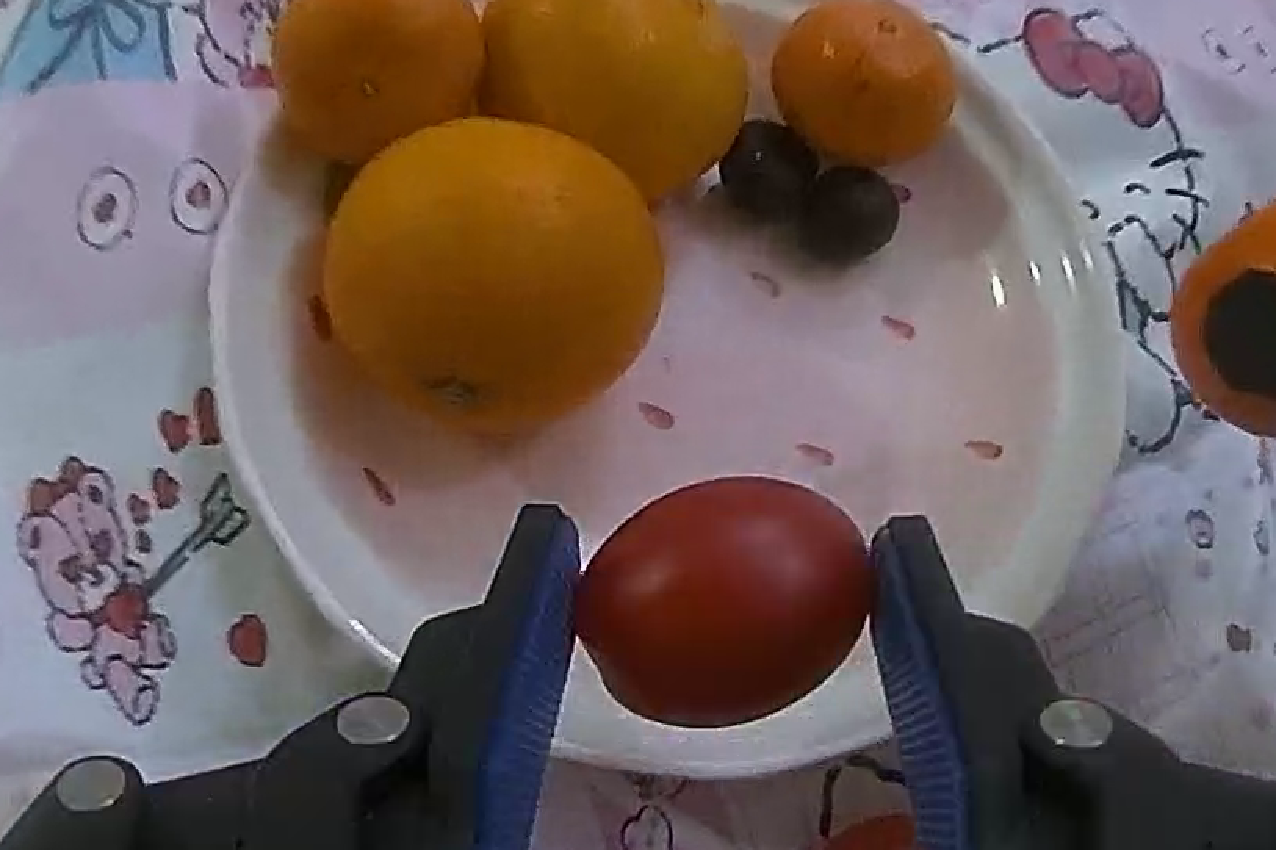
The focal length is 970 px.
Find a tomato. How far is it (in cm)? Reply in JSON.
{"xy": [724, 600], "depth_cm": 10.9}
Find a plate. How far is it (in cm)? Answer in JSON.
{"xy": [1045, 295], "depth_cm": 22.4}
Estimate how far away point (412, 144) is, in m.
0.163
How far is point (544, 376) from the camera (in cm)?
16.7
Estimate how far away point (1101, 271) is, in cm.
22.0
